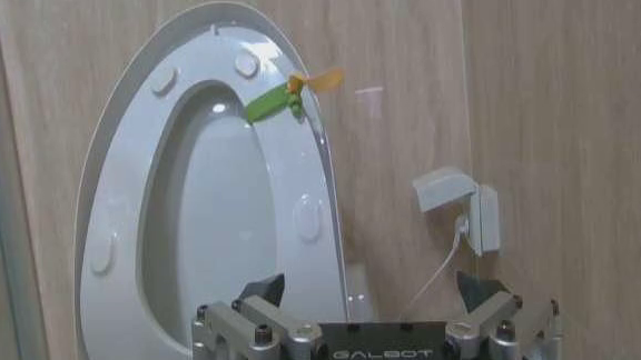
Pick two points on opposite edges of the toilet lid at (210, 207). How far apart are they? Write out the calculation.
Real span ≈ 38.2 cm
Opposite edges: (75, 223), (334, 194)
Span in pixels = √((334 - 75)² + (223 - 194)²) = 261 px
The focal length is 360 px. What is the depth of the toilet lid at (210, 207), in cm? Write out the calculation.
Depth = focal length × real span / span in pixels = 360 × 38.2 / 261 = 52.7 cm
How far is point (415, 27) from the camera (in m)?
0.842
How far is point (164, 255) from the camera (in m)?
0.555
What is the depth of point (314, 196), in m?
0.505
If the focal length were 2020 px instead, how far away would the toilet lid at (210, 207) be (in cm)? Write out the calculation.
Depth = focal length × real span / span in pixels = 2020 × 38.2 / 261 = 295.6 cm
